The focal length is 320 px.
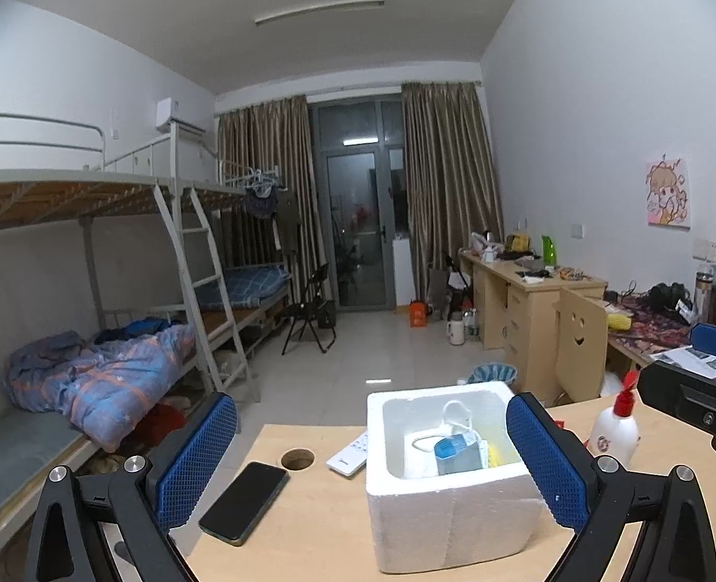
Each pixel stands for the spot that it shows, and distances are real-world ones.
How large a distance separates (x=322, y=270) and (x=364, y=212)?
1291mm

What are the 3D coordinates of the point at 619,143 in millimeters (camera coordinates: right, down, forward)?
(1359, -796, 1141)

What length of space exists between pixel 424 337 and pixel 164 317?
2.199 metres

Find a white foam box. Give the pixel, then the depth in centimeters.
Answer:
(451,512), 22.3 centimeters

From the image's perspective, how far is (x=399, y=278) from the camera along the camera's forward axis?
3758 mm

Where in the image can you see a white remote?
(350, 455)

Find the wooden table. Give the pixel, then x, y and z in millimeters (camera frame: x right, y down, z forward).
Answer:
(306, 554), at (-67, 318, 291)

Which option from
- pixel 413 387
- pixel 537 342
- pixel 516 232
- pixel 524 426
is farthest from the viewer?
pixel 516 232

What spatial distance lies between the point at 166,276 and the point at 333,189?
2117 mm

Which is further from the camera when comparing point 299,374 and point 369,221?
point 369,221

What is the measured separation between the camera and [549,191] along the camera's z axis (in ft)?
6.896

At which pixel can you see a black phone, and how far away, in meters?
[245, 502], 0.368 meters

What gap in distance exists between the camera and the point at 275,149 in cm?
346.8

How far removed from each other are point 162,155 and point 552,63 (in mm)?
3461

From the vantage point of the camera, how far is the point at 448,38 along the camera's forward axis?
8.397 feet

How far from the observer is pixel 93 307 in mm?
1779

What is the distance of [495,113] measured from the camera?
9.593 feet

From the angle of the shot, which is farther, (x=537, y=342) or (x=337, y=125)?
(x=337, y=125)

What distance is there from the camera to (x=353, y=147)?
3575 millimetres

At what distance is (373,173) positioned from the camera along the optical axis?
11.883 ft

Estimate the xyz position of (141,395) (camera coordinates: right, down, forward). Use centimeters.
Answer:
(-86.5, 40.7, 102.3)
